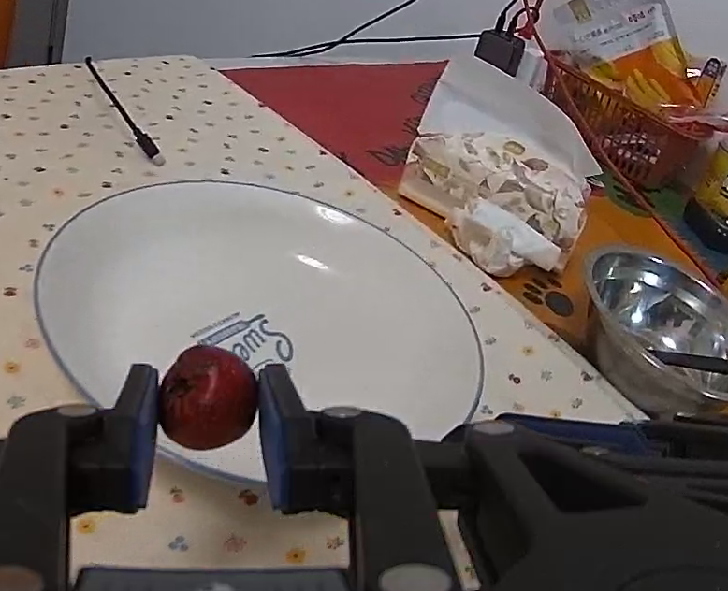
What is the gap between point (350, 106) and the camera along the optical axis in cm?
66.3

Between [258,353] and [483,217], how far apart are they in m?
0.200

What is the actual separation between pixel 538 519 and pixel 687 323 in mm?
421

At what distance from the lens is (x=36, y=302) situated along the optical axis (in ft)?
0.851

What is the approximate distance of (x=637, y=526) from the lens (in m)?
0.073

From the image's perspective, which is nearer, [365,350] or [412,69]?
[365,350]

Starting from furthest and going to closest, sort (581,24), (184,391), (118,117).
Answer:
(581,24) > (118,117) > (184,391)

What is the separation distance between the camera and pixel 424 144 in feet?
1.666

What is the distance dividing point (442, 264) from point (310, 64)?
38.8 centimetres

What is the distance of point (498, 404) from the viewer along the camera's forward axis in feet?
1.215

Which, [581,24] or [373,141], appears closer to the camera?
[373,141]

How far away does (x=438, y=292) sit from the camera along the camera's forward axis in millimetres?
368

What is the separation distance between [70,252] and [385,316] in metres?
0.164

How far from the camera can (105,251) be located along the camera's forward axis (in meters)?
0.324

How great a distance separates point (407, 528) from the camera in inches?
3.03

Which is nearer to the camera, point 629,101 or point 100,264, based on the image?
point 100,264

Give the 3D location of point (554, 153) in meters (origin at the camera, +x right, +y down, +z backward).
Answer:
(0.145, -0.101, -0.499)

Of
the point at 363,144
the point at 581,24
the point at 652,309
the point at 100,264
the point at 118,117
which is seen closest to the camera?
the point at 100,264

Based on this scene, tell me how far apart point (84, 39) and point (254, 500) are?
1750mm

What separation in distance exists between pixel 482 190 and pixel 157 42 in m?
1.217

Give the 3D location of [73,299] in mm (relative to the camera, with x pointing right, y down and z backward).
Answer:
(-128, 3, -291)

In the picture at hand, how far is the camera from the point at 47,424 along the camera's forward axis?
0.308ft

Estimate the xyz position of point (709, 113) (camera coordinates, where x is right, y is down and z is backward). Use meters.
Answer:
(0.404, -0.189, -0.705)
